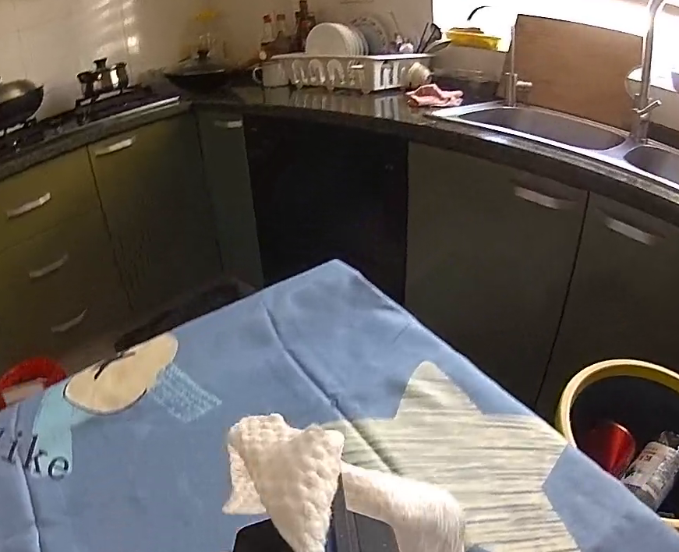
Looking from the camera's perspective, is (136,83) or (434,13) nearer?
(434,13)

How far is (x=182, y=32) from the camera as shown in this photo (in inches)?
73.60

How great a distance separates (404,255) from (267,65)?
884 mm

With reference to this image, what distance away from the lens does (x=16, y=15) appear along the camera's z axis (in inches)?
52.55

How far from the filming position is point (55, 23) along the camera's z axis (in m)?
1.47

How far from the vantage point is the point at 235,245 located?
169.6 cm

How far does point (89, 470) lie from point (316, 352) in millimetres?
232

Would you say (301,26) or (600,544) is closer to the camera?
(600,544)

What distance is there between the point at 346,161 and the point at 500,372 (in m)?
0.61

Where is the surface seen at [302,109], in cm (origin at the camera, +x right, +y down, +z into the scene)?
(-8.7, -43.0, 118.1)

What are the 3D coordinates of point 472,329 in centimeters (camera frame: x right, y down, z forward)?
(30.4, 11.5, 106.8)

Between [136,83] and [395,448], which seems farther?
[136,83]

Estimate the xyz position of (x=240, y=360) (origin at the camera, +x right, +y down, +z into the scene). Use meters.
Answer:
(-0.091, 0.077, 0.431)

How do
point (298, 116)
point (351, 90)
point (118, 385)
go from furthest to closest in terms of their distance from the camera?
point (351, 90) > point (298, 116) > point (118, 385)

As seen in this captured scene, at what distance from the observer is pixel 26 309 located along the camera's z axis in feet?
4.23

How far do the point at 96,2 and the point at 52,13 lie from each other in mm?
190

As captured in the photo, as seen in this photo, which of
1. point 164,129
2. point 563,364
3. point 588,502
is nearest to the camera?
point 588,502

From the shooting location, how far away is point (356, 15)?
61.16 inches

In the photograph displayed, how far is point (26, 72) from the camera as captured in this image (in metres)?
1.45

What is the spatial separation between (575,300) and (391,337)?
548mm

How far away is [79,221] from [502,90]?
51.55 inches

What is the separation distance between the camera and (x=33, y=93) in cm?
127.2

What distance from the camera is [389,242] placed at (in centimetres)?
116.1
